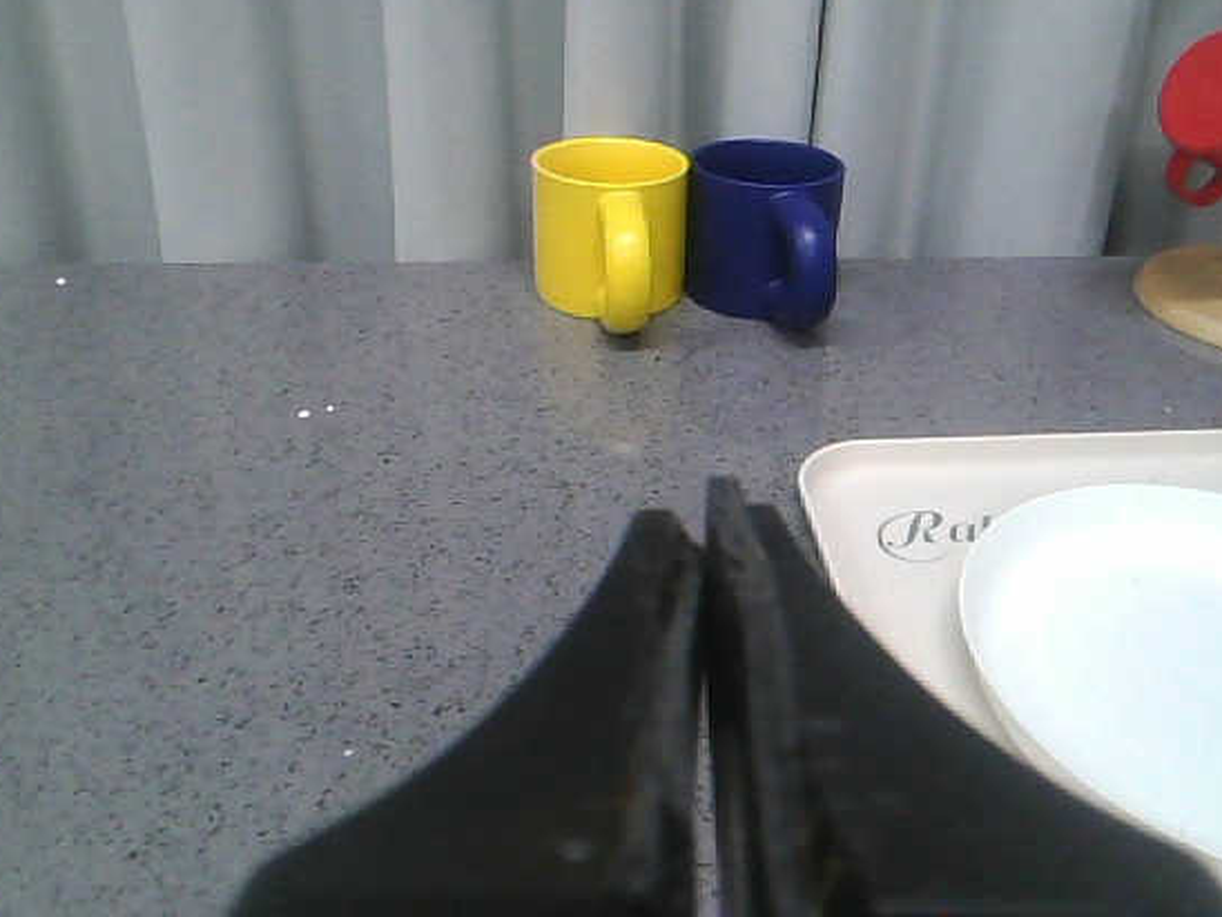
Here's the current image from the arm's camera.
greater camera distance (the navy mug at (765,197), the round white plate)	the navy mug
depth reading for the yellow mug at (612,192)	575 millimetres
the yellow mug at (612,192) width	84 millimetres
